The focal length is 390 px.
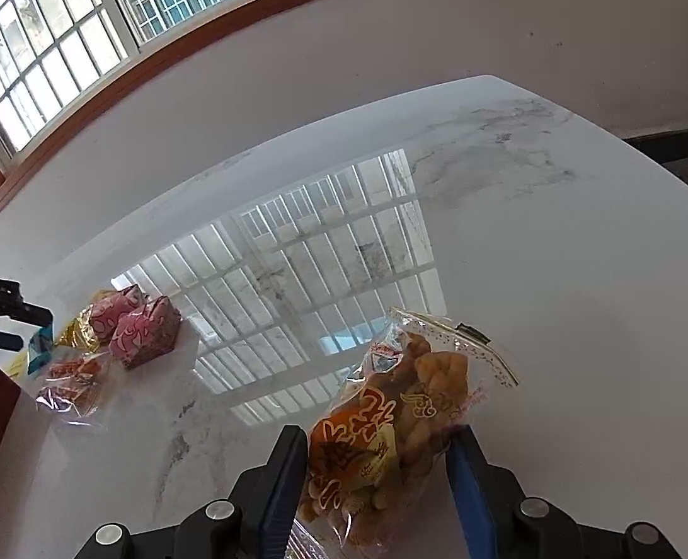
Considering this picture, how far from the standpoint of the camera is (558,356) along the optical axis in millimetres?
134

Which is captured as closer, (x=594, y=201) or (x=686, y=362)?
(x=686, y=362)

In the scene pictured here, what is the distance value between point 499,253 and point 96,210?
4.330ft

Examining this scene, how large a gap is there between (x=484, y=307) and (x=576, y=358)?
49 mm

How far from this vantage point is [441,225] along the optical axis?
0.740 ft

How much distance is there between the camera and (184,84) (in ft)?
3.105

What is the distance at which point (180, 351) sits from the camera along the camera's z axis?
227 millimetres

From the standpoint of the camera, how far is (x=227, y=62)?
93.1 centimetres

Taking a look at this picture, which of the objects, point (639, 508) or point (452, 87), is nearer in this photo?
point (639, 508)

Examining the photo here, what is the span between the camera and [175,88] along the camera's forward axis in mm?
948

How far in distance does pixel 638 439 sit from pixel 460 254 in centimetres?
13.0

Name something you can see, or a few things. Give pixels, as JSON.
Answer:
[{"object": "small clear snack pack", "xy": [73, 380]}]

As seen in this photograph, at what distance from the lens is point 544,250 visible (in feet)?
0.592

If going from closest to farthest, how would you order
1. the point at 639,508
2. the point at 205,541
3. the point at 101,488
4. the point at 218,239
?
the point at 205,541 → the point at 639,508 → the point at 101,488 → the point at 218,239

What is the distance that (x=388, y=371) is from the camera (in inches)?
4.55

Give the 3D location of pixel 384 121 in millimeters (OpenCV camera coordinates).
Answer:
(43, -183, 421)

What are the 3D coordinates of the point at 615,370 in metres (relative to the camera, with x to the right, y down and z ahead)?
(0.104, 0.032, 0.119)

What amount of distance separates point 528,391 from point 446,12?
3.741 feet
